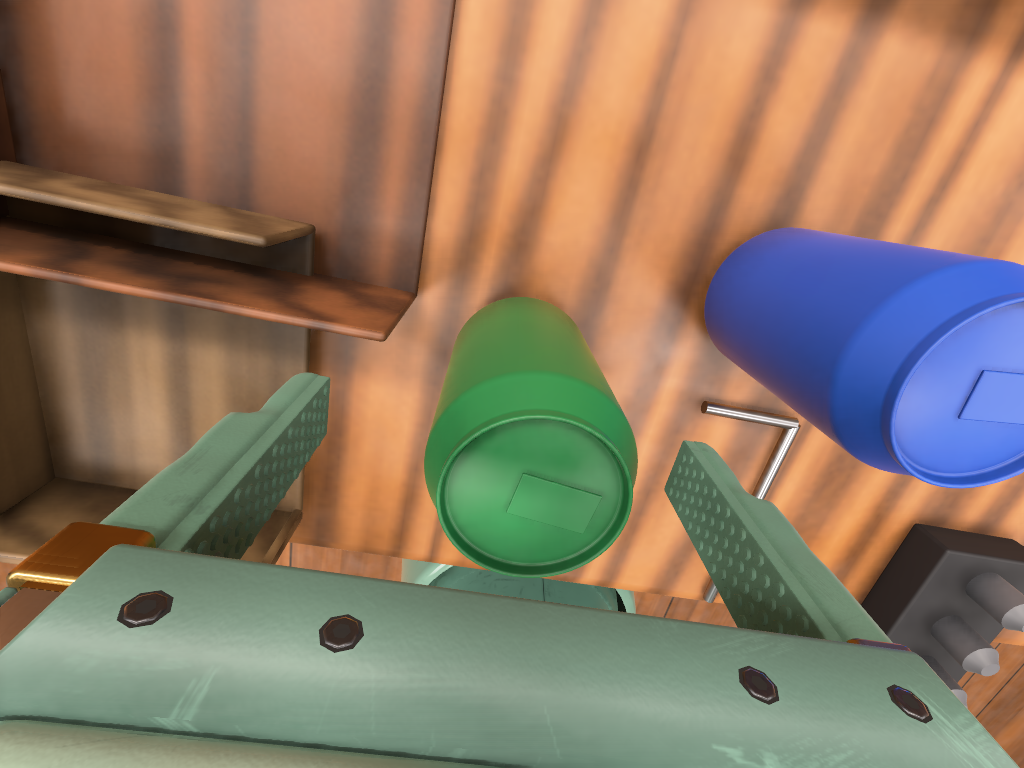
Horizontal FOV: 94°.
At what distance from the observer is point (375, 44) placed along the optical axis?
187 mm

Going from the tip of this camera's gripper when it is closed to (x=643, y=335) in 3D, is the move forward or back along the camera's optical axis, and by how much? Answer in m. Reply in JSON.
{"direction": "forward", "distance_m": 0.089}

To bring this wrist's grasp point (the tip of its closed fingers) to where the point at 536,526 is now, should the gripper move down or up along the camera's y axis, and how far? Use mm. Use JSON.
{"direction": "down", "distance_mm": 25}

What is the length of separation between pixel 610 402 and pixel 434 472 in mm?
54

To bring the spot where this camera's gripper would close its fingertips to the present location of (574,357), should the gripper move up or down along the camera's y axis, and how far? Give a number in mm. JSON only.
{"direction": "up", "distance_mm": 25}

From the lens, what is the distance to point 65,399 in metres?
0.234

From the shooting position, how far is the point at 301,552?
123.9cm

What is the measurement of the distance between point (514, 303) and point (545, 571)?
11.2 centimetres

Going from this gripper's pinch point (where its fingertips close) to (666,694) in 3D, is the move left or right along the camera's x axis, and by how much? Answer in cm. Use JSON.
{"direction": "right", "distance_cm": 1.9}

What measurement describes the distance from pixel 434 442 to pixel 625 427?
55 millimetres

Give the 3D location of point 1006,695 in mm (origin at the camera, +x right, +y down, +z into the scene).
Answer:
(1587, 1000, 1532)

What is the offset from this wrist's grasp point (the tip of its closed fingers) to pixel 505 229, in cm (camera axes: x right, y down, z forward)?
(-0.2, -8.8, 6.8)

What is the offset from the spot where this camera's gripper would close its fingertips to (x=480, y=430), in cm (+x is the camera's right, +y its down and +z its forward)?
(-0.7, -0.5, -2.9)

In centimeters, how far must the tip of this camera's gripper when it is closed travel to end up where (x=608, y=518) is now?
3.9

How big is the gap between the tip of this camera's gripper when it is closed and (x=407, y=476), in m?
0.137

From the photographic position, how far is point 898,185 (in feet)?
0.708

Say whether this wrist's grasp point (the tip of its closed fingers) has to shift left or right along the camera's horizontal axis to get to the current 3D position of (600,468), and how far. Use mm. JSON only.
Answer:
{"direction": "right", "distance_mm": 26}

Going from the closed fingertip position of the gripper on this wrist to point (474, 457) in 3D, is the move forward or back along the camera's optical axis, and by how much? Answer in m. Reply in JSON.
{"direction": "back", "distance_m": 0.023}

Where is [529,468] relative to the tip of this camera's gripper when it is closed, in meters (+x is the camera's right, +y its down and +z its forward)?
(0.006, 0.007, -0.021)

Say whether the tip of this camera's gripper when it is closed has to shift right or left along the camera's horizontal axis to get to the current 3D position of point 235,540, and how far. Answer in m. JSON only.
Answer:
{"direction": "left", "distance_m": 0.054}
